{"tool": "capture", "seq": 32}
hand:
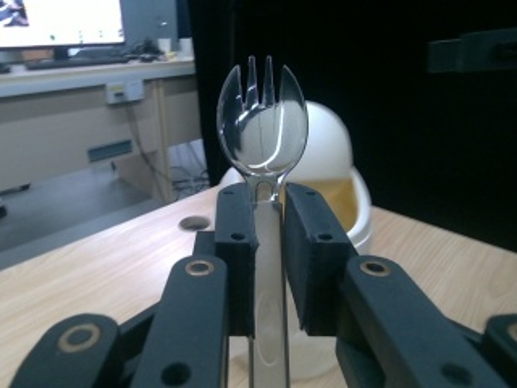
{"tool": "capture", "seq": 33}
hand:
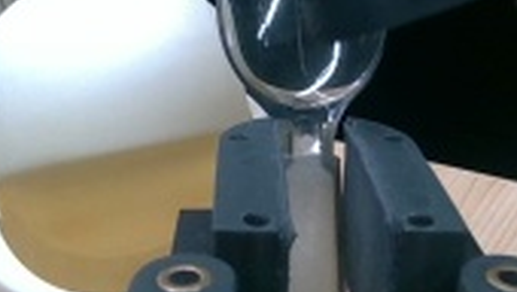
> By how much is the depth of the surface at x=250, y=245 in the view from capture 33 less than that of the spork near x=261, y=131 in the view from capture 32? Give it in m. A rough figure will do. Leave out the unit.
0.03
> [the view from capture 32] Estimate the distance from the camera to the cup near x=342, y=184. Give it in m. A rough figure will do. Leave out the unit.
0.29
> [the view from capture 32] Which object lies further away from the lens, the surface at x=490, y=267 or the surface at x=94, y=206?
surface at x=94, y=206
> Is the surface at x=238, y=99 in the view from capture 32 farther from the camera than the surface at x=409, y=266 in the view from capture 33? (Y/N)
Y.
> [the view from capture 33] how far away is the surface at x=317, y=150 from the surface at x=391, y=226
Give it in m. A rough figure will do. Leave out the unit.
0.03
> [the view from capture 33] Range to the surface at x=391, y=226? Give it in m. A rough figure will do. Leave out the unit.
0.08
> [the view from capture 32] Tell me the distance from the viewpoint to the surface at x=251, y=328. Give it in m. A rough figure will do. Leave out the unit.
0.08
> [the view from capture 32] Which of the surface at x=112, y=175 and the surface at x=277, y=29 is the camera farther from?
surface at x=112, y=175
